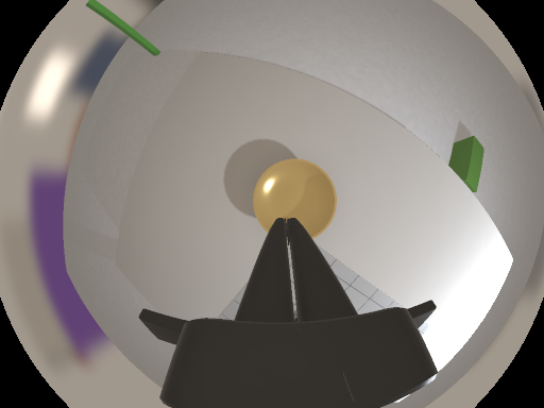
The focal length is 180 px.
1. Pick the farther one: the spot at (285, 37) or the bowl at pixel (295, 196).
The spot at (285, 37)
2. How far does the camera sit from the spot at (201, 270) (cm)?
Approximately 30.0 centimetres
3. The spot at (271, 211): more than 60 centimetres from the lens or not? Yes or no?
No
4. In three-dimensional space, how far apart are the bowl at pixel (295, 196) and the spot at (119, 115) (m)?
Approximately 2.577 metres
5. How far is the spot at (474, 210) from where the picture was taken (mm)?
Approximately 196 millimetres
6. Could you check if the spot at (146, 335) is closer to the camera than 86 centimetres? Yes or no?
No
